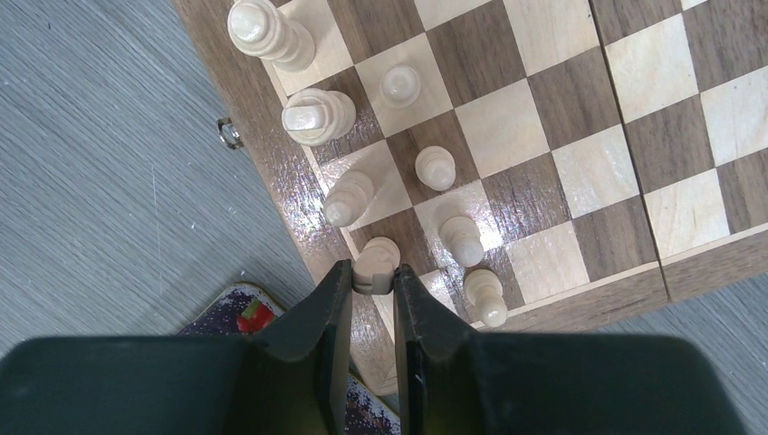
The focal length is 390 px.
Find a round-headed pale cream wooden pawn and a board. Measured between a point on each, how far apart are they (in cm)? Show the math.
Round-headed pale cream wooden pawn: at (481, 283), depth ≈ 16.5 cm
Board: at (590, 104), depth ≈ 15.1 cm
Gap in the image plane ≈ 8.2 cm
Depth gap = 16.5 − 15.1 = 1.4 cm
Distance = √(gap in the image plane² + depth gap²) = √(8.2² + 1.4²) = 8.3 cm
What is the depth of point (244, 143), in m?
0.164
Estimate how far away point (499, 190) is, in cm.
16.3
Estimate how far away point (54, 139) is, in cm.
19.2
